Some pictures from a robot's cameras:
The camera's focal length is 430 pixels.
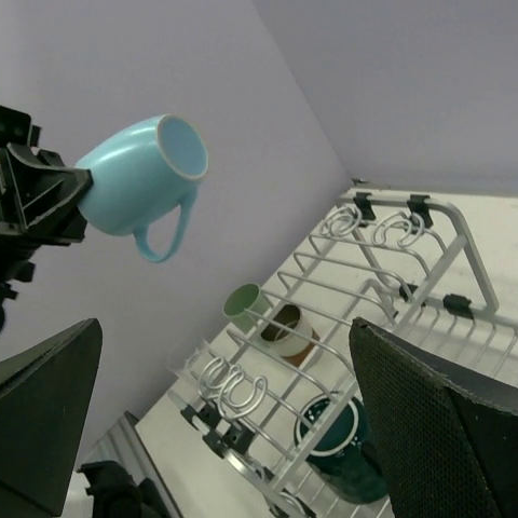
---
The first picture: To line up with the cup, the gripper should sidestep right.
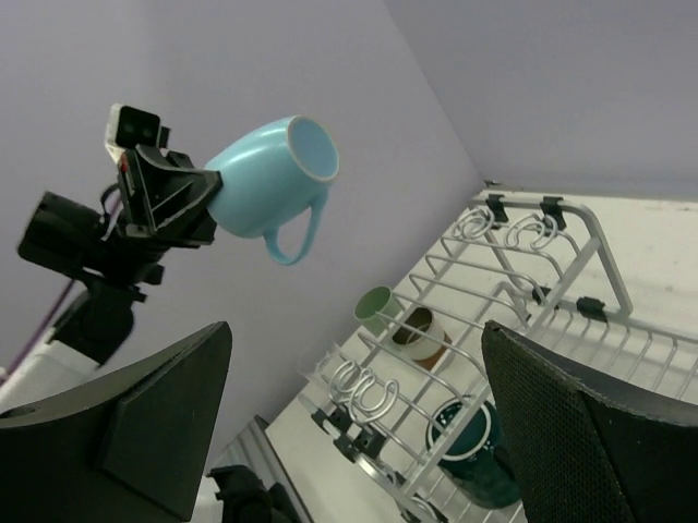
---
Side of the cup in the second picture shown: right.
